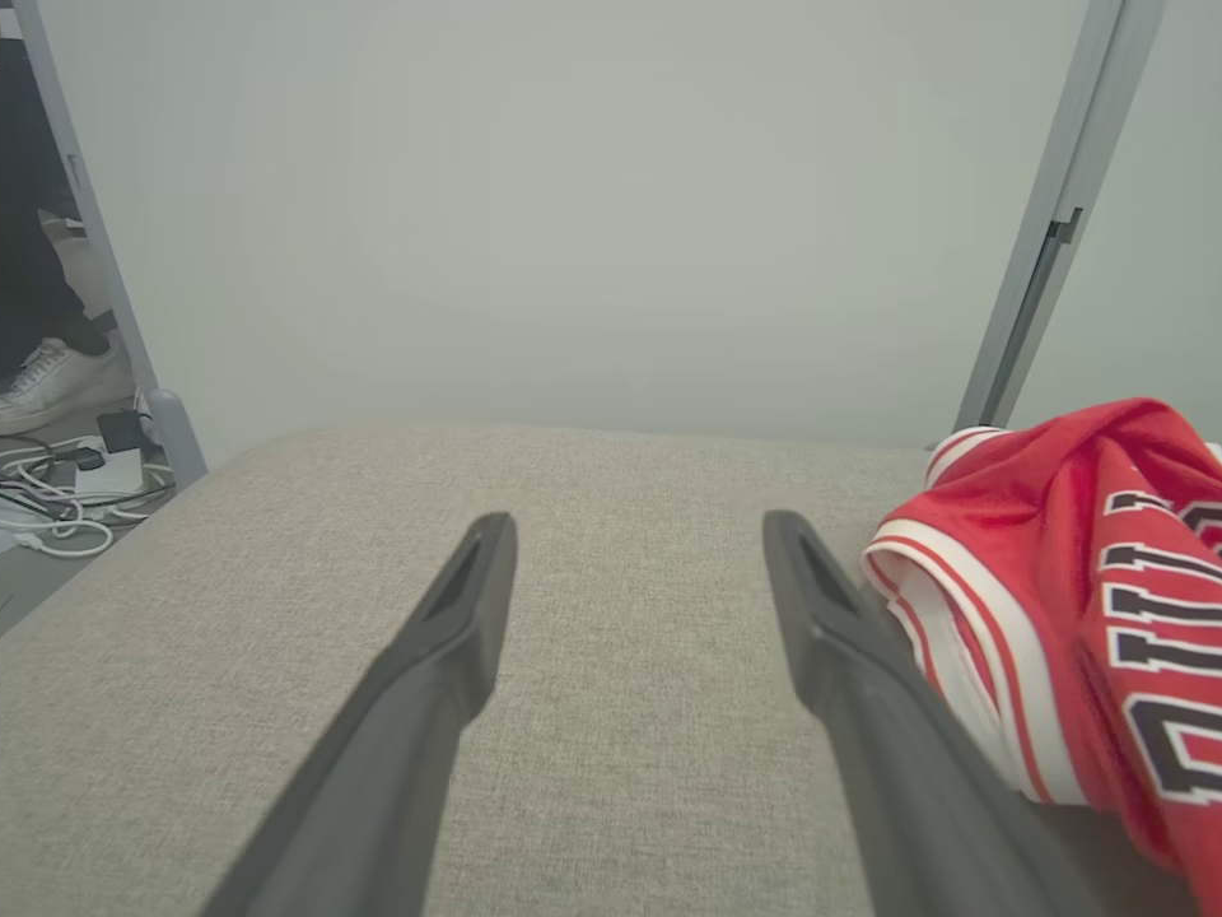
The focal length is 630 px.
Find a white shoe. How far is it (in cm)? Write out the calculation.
Position in the image: (68, 380)
Edge pixels: (33, 351), (56, 418)
Apparent size = sqrt((56 - 33)^2 + (418 - 351)^2) = 71 px
Real size ≈ 14.2 cm
Depth = focal length * real size / apparent size = 630 * 14.2 / 71 = 126.0 cm
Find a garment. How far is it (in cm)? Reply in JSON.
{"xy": [1125, 609], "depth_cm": 16.7}
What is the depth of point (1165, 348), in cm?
67.5
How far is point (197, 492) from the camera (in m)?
0.39
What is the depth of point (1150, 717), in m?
0.15
